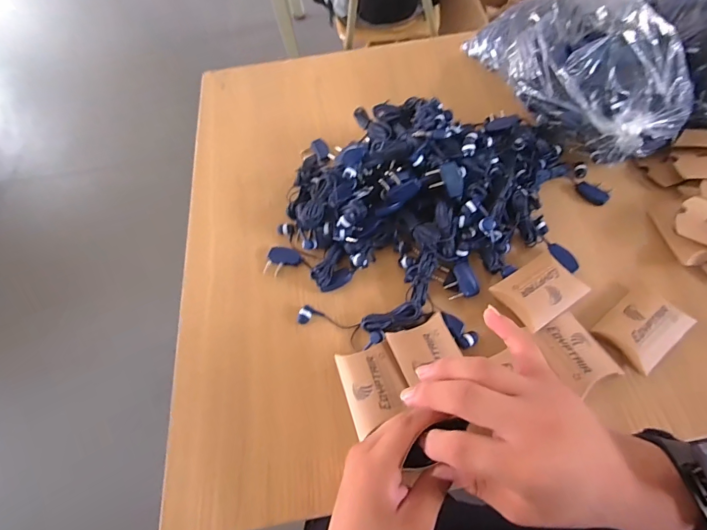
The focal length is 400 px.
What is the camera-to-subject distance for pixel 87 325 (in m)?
1.349

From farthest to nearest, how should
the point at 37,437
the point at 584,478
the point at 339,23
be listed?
the point at 339,23 > the point at 37,437 > the point at 584,478

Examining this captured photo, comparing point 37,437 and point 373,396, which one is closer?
point 373,396

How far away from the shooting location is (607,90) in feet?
1.260

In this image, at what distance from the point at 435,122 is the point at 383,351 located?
0.243 metres

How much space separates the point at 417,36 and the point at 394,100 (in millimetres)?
969

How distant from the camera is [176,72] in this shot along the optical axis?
7.201 feet

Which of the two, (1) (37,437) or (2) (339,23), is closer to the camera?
(1) (37,437)

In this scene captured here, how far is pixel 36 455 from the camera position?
1.111 m

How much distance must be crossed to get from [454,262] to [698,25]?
0.382 m

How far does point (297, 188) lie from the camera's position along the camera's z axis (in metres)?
0.466

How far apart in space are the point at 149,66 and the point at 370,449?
8.122ft

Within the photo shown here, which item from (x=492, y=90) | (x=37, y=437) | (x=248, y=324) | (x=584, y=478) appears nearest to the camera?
(x=584, y=478)

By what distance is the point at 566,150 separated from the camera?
458 millimetres

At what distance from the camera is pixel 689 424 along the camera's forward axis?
0.313 m

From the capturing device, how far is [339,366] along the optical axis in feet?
1.188

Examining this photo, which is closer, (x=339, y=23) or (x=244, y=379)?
(x=244, y=379)

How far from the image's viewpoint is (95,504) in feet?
3.796

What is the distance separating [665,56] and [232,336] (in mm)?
515

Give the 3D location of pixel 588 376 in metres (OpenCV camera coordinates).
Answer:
(0.196, 0.093, 0.320)

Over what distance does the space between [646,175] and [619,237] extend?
0.093 metres

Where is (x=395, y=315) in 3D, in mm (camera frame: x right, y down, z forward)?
(40, 47, 372)

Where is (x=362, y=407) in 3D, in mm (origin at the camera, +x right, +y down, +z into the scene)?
(8, 120, 341)
